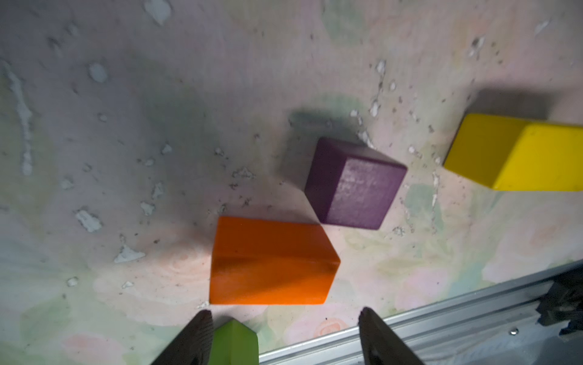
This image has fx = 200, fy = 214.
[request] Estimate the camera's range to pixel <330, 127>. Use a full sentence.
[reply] From the viewpoint of this photo, pixel <330, 127> is 95 mm away.
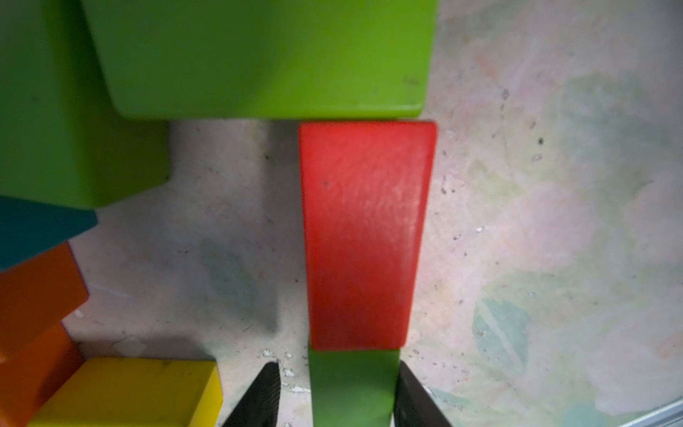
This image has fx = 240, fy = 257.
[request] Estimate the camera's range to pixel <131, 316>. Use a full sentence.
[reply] From the viewpoint of this photo, pixel <131, 316> is 100 mm away.
